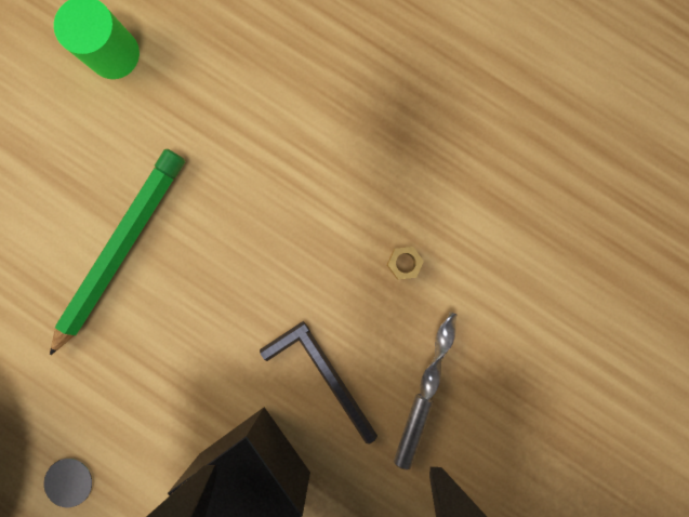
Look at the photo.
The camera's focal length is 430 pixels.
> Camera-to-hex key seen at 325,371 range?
0.176 meters.
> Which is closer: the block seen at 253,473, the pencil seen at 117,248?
The block.
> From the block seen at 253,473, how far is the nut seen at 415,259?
0.099 meters.
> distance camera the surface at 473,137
0.185 meters.
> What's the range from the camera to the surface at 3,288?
0.183 meters.
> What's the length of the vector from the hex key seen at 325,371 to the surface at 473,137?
0.117 meters.
